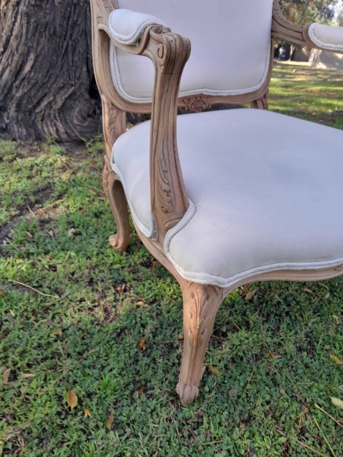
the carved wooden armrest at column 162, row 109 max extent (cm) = 43.4
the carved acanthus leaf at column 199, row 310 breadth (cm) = 5.1
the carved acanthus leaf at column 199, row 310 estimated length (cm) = 11.6
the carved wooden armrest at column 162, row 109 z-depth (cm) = 89.7
